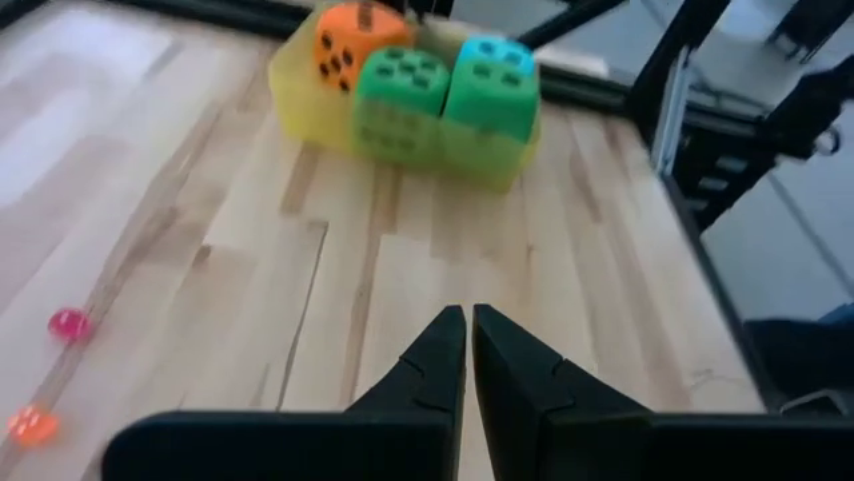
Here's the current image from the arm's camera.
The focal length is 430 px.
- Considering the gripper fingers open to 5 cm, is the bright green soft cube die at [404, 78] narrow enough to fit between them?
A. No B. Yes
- A
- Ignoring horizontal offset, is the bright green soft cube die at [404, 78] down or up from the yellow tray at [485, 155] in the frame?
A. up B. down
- A
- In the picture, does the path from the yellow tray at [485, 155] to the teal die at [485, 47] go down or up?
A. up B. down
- A
